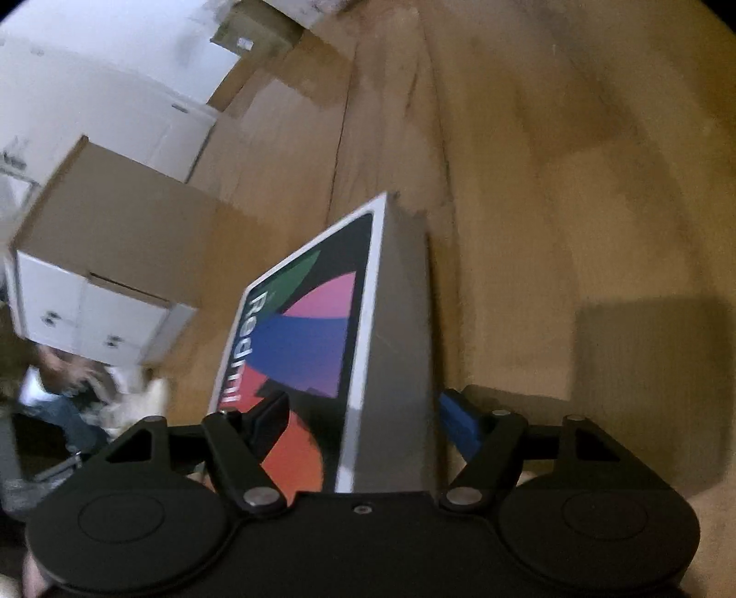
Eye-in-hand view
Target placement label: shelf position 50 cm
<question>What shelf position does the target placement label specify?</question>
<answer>The label specifies a shelf position of 50 cm.</answer>
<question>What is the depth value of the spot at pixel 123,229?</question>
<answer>47.8 cm.</answer>
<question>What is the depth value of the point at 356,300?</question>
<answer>14.8 cm.</answer>
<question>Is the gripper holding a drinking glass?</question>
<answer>No, it is not.</answer>
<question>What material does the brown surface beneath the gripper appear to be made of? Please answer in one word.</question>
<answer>Wood.</answer>
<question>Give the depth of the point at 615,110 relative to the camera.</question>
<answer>13.7 cm.</answer>
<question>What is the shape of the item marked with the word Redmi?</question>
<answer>It is a rectangular box.</answer>
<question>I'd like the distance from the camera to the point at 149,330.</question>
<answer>54.4 cm.</answer>
